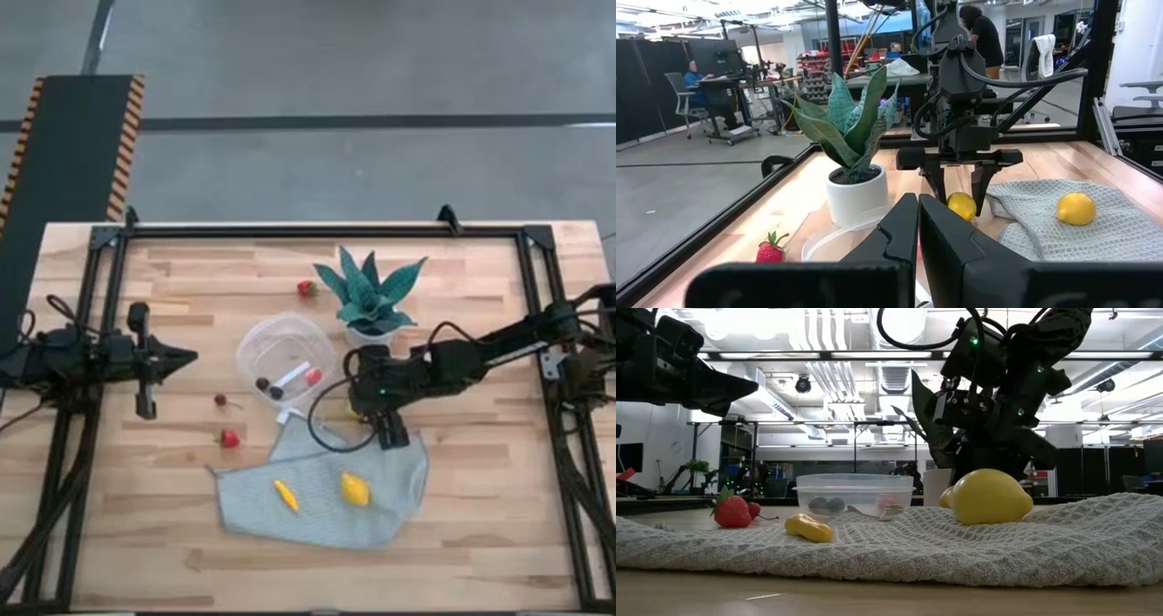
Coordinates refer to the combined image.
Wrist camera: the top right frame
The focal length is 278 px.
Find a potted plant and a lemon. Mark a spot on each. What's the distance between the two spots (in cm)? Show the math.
Potted plant: at (855, 184), depth ≈ 39.2 cm
Lemon: at (962, 206), depth ≈ 36.5 cm
Offset in the image plane ≈ 14.6 cm
Depth offset = 39.2 - 36.5 = 2.7 cm
Total distance = √(offset in the image plane² + depth offset²) = √(14.6² + 2.7²) = 14.8 cm
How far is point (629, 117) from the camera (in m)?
3.581
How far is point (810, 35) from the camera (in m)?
4.604
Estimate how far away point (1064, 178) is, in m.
0.502
